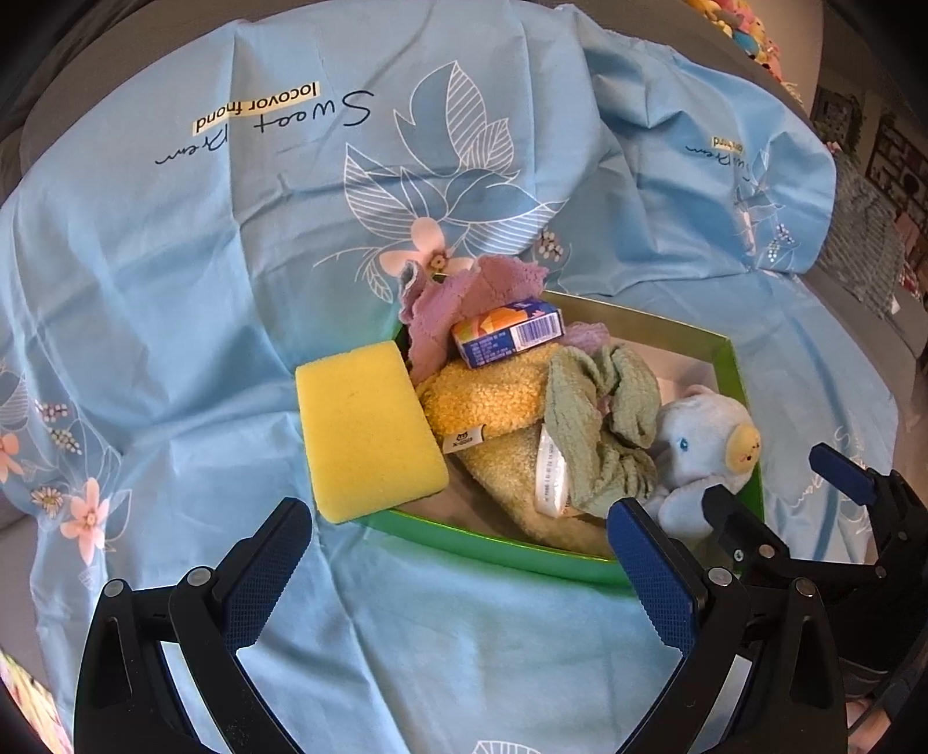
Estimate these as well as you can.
In this image, is the yellow sponge narrower than 13 centimetres? Answer yes or no.
yes

Between the yellow towel and the small blue carton, which is further from where the shot was taken?
The small blue carton.

Okay, the blue sheet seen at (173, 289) versus the yellow sponge: which one's closer to the camera?
The yellow sponge is closest.

Of the pink cloth and the pale blue plush toy, which lies nearer to the camera?
That would be the pale blue plush toy.

How far does the pink cloth seen at (464, 289) sit from the pale blue plush toy seen at (696, 440)?
They're about 17.6 centimetres apart.

